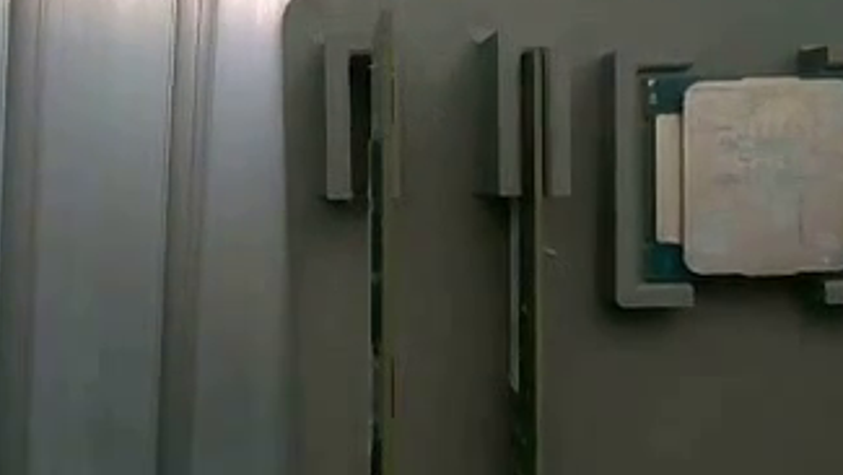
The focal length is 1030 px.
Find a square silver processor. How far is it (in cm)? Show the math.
Location: (769, 157)
Edges: (763, 79), (763, 276)
Span in the image = 276 - 79 = 197 px
Real span ≈ 4.3 cm
Distance = focal length · real span / span in the image = 1030 · 4.3 / 197 = 22.5 cm
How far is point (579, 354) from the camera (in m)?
0.237
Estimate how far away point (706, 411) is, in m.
0.238
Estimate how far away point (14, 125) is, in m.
0.244
